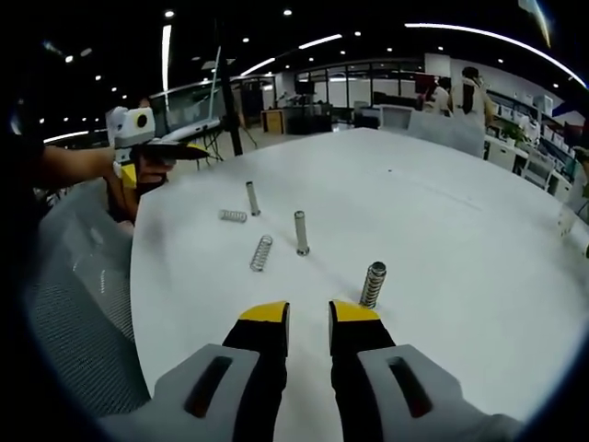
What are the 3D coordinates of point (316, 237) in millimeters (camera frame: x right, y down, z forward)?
(19, 28, 266)

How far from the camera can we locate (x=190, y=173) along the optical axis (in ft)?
1.920

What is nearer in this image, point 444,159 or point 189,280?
point 189,280

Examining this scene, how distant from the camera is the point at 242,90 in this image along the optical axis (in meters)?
4.987

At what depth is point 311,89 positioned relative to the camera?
14.708 feet

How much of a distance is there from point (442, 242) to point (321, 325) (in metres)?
0.205

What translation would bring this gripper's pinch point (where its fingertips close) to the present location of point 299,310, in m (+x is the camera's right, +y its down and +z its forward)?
(-0.007, 0.029, 0.048)

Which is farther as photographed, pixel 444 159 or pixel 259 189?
pixel 444 159

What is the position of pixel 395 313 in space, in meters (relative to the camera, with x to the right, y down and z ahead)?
(0.090, 0.094, 0.157)

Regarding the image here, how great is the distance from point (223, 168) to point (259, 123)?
584.4 centimetres

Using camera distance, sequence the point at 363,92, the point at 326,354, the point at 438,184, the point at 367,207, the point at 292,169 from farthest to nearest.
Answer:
the point at 363,92 → the point at 292,169 → the point at 438,184 → the point at 367,207 → the point at 326,354

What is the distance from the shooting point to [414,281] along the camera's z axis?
0.184m

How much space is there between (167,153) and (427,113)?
3.785 feet

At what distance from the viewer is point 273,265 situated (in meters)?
0.226

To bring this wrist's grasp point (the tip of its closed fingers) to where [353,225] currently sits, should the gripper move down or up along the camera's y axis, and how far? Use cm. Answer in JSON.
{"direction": "up", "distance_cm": 4.9}

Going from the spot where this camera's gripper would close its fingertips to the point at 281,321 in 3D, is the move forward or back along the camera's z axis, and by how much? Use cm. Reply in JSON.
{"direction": "back", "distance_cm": 4.3}

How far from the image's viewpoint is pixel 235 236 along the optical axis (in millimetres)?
279

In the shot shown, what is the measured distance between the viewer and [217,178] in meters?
0.506

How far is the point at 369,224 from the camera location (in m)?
0.279

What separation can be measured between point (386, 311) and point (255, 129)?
6.336 metres

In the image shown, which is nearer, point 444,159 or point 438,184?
point 438,184

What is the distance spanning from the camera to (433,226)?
10.20 inches

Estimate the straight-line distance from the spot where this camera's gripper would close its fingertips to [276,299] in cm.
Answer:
7.1

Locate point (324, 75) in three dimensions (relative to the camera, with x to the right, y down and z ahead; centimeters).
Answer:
(70.4, -449.6, 500.5)

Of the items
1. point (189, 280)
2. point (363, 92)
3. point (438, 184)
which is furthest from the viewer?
point (363, 92)

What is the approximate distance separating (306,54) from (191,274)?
656.6 cm

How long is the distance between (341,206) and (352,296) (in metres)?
0.175
